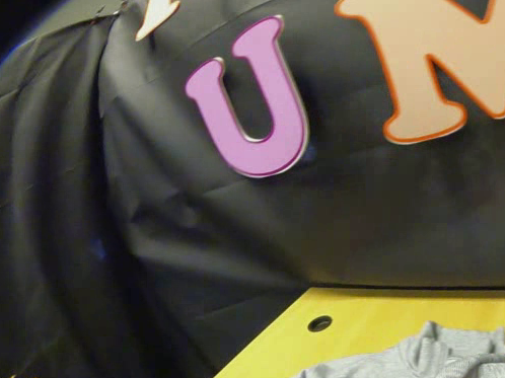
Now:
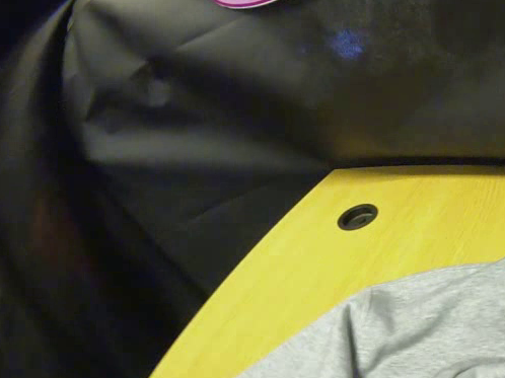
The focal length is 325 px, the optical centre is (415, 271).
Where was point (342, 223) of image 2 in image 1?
[310, 327]
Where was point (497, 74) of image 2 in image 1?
[394, 236]
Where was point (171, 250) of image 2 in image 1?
[192, 331]
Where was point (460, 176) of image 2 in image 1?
[383, 297]
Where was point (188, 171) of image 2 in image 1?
[210, 280]
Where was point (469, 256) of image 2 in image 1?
[373, 349]
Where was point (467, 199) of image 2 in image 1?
[383, 313]
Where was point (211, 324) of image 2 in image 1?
out of view
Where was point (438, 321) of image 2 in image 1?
out of view
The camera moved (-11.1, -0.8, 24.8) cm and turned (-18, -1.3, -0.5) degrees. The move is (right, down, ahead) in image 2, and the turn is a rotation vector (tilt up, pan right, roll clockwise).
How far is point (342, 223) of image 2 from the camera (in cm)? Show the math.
Match in image 1: (310, 327)
Lens distortion: too large to triangulate
Estimated depth ≈ 40.1 cm
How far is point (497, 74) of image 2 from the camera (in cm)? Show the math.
Match in image 1: (394, 236)
Lens distortion: too large to triangulate
Estimated depth ≈ 27.8 cm
